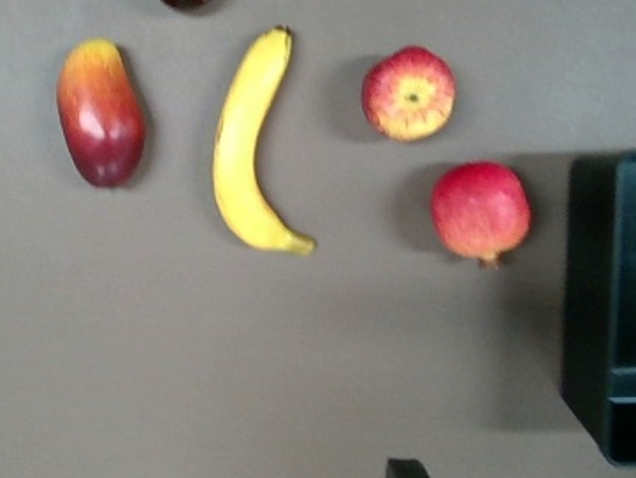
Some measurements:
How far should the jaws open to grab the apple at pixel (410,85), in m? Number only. 0.069
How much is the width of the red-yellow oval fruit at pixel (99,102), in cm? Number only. 6.4
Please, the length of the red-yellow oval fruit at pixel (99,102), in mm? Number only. 115
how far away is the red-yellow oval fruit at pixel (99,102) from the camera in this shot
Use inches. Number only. 21.5
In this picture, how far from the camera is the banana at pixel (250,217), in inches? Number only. 22.5
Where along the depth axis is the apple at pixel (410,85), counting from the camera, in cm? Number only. 51.7
